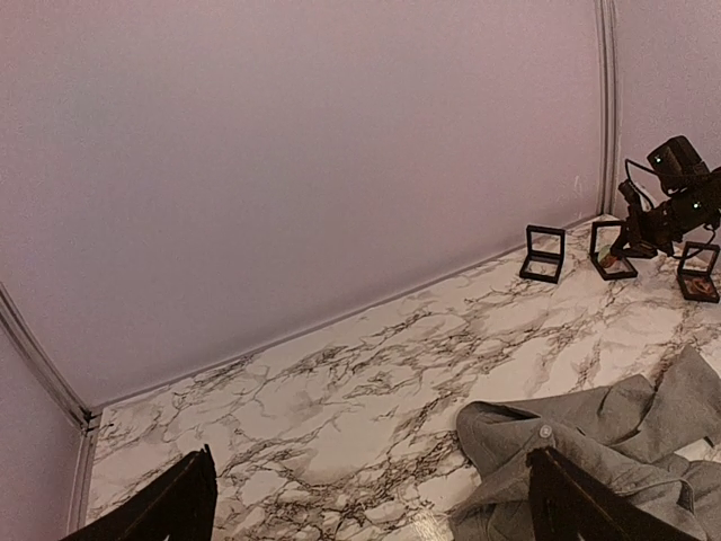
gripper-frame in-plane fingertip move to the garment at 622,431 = 27 centimetres right / 20 centimetres down.
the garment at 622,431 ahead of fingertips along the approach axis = 16 centimetres.
